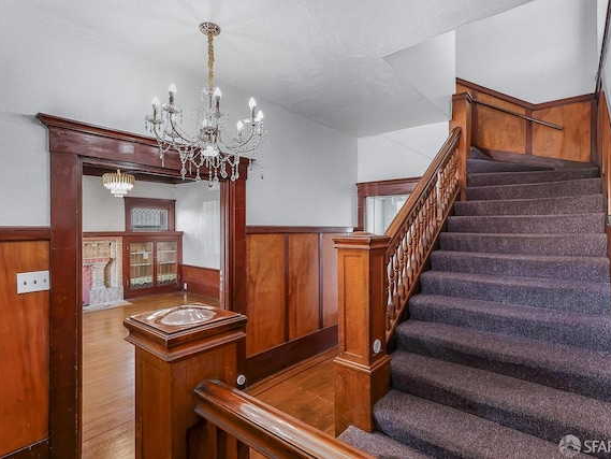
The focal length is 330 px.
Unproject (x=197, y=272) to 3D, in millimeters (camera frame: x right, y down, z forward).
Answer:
(-2271, 899, 6969)

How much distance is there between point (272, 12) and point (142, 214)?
239 inches

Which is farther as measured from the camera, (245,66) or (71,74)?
(245,66)

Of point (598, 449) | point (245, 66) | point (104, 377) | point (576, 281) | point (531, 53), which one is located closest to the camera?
point (598, 449)

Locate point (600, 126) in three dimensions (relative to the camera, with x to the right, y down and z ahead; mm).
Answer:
(2707, -945, 3042)

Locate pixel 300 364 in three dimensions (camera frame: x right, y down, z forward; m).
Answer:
(-0.06, 1.48, 3.63)

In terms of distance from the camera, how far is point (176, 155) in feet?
8.50

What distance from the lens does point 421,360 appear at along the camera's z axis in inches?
80.6

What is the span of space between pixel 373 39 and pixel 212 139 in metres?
1.25

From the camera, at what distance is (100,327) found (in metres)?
4.83

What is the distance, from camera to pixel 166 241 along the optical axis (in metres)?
7.17

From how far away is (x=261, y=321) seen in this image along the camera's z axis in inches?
130

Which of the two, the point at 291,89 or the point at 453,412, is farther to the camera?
the point at 291,89

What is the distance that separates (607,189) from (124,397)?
163 inches

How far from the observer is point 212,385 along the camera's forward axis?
0.85 m

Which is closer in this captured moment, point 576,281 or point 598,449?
point 598,449

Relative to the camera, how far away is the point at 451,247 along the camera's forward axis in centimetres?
285

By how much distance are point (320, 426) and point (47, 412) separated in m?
1.75

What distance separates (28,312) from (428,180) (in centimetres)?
282

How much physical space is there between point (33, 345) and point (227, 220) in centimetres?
157

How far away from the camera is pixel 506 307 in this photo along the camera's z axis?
2113 millimetres

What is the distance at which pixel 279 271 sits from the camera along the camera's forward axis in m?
3.49

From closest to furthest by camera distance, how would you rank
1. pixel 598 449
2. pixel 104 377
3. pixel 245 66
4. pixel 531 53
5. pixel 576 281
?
1. pixel 598 449
2. pixel 576 281
3. pixel 245 66
4. pixel 104 377
5. pixel 531 53
